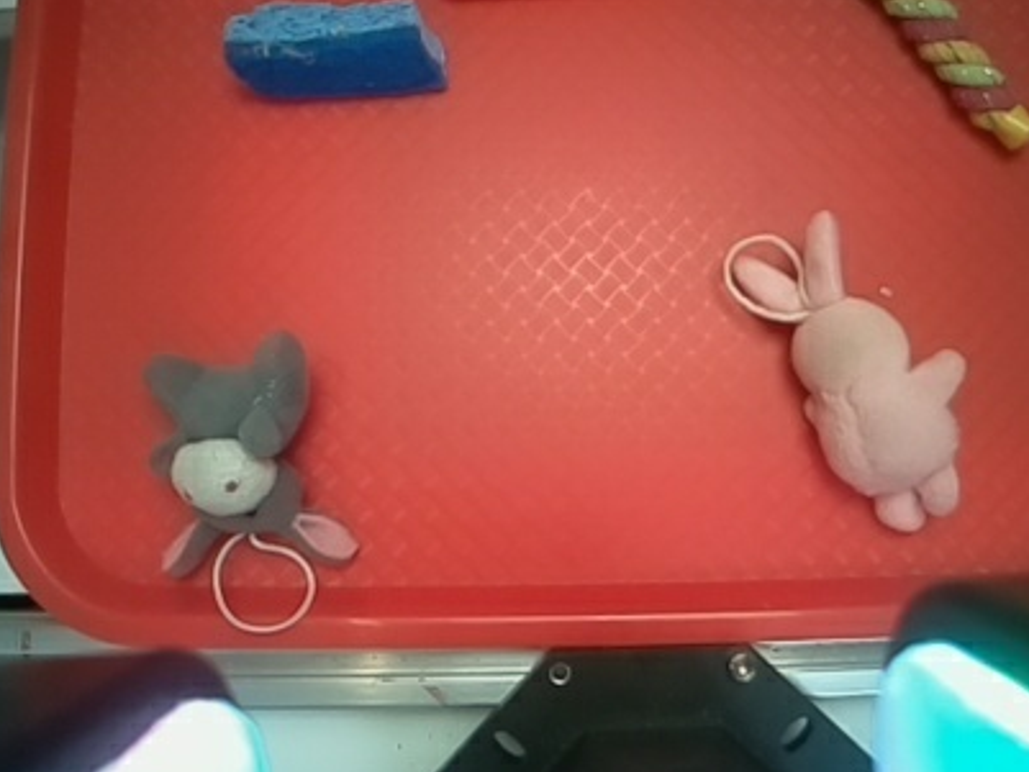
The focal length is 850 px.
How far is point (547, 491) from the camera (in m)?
0.294
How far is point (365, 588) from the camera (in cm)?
28.9
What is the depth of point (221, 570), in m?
0.283
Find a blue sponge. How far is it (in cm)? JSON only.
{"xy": [337, 47], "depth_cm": 28.0}
